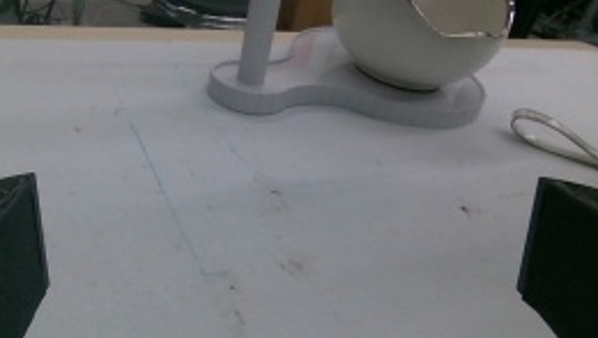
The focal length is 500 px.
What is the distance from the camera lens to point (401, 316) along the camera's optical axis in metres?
0.23

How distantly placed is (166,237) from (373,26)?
226 millimetres

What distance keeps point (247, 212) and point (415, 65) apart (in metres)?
0.19

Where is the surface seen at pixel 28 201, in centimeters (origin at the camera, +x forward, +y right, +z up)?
(7.4, -4.3, -0.5)

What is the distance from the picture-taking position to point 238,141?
1.034 feet

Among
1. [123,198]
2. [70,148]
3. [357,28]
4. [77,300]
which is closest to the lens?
[77,300]

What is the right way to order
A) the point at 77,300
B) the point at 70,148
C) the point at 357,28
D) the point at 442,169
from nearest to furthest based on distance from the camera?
the point at 77,300, the point at 70,148, the point at 442,169, the point at 357,28

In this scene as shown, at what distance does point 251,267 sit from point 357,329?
0.05 meters

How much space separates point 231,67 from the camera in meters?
0.37

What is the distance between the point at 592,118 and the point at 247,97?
0.35 m

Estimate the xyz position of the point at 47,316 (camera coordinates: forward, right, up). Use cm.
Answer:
(17.8, -9.5, -5.6)

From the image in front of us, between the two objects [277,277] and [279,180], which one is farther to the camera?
[279,180]

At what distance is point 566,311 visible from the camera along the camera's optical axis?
8.6 centimetres

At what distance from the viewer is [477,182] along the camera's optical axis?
1.131 ft

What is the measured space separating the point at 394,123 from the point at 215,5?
2.930 feet

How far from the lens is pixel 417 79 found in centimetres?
39.1

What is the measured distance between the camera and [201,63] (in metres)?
0.40

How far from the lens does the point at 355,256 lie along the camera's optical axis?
0.25 meters

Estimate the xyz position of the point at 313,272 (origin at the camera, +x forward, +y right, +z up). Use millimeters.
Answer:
(236, 6, -48)

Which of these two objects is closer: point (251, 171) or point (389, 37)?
point (251, 171)

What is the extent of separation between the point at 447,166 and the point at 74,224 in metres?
0.24

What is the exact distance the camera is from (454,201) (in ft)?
1.04

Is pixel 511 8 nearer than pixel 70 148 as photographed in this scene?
No
